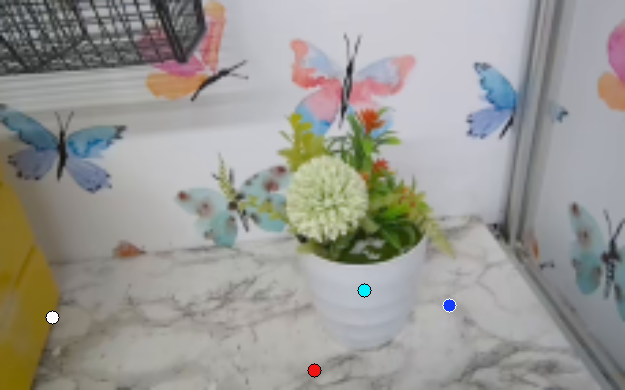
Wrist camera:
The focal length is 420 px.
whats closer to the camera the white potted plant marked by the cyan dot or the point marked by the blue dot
white potted plant marked by the cyan dot
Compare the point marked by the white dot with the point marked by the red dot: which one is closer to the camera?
point marked by the red dot
